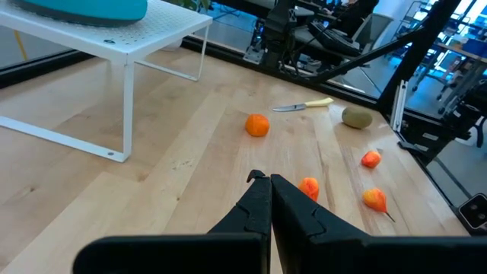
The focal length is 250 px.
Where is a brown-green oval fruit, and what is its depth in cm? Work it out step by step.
Pixel: (355, 117)
Edge pixels: (341, 113), (371, 122)
Span in pixels = √((371 - 341)² + (122 - 113)²) = 31 px
Physical span ≈ 7.0 cm
Depth = focal length · physical span / span in pixels = 250 · 7.0 / 31 = 56.5 cm
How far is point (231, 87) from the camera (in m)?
0.58
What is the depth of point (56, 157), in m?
0.27
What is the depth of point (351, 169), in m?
0.43
